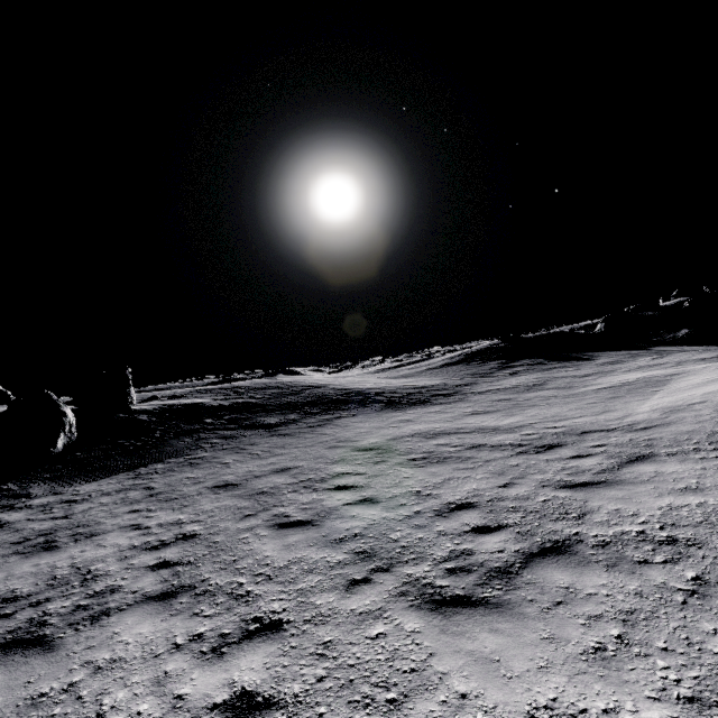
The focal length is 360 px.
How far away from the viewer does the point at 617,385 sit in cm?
1614

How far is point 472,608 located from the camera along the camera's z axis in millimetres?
4168

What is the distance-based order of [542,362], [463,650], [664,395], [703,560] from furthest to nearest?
[542,362], [664,395], [703,560], [463,650]

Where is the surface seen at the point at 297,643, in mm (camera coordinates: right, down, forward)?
(-699, 3252, 4105)

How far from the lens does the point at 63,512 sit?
35.3 ft

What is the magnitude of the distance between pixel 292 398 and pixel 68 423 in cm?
1190

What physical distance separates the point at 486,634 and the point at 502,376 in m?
24.0

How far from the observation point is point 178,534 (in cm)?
787

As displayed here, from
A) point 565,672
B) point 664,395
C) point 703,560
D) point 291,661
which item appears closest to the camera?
point 565,672

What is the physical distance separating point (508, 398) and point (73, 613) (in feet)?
55.4

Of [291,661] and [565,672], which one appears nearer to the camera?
[565,672]

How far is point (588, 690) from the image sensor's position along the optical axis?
2.94 metres

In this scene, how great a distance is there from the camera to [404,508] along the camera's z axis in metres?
7.34

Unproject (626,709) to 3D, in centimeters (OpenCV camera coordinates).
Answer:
(204, 268, 274)

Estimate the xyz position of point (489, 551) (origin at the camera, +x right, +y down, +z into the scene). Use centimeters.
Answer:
(192, 283, 528)

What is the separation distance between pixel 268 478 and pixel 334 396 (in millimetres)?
12989

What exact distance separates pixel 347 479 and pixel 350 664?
240 inches

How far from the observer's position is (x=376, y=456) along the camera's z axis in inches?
454

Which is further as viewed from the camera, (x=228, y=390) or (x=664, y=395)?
(x=228, y=390)

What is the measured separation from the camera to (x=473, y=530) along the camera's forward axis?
19.8 ft

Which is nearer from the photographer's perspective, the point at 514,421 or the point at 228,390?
the point at 514,421

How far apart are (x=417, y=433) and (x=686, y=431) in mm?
7576

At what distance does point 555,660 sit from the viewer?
3.28 m
